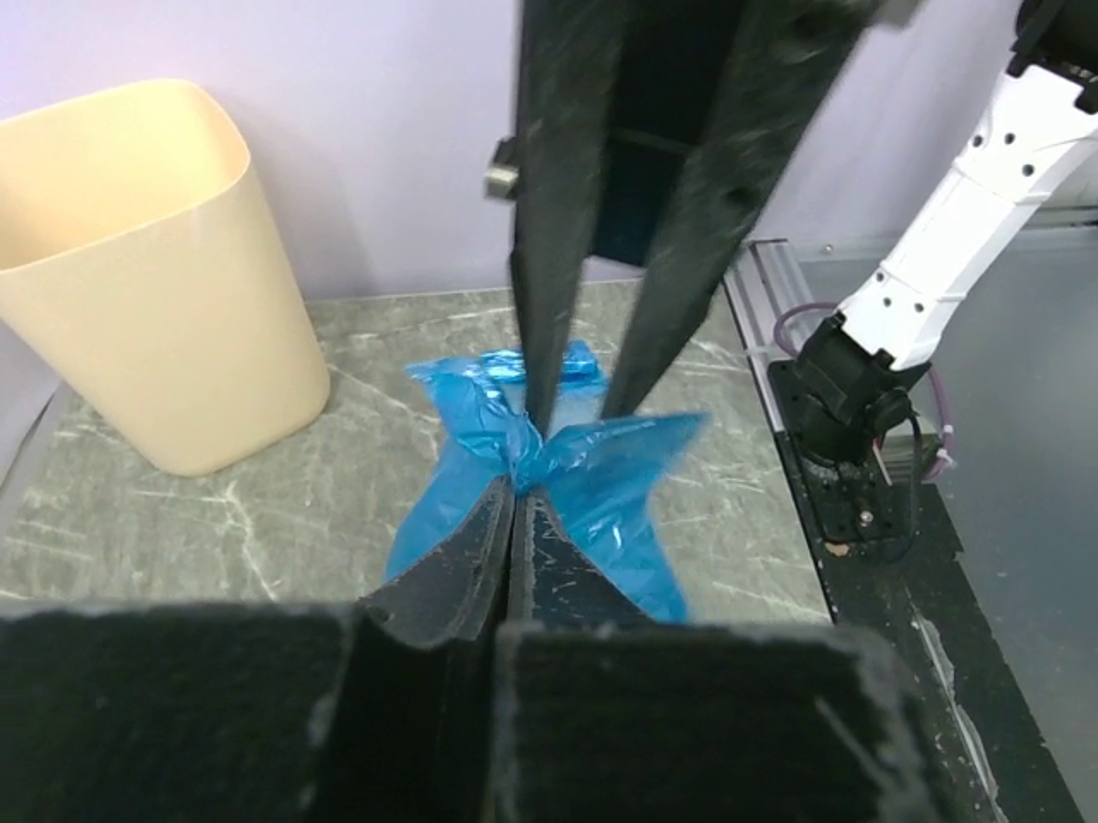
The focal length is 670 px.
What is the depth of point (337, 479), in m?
0.622
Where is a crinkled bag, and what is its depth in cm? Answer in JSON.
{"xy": [596, 467], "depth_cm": 16.0}
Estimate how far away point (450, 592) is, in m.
0.085
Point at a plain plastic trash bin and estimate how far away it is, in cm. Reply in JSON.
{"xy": [146, 278], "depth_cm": 45.2}
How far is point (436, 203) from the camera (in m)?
0.721
